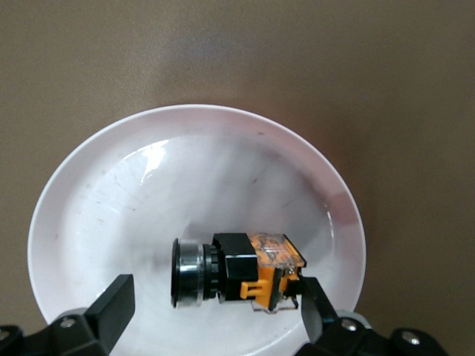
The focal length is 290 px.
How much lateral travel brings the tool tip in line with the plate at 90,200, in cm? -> left 7.2 centimeters
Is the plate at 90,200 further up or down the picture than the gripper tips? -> up
